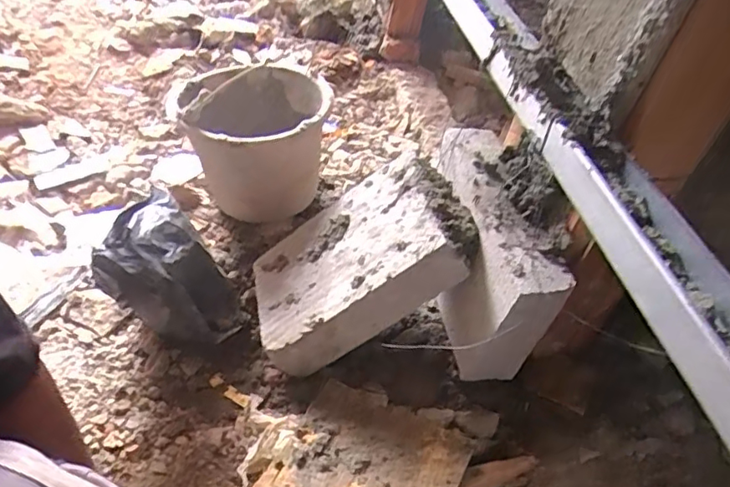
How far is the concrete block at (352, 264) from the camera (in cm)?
76.6
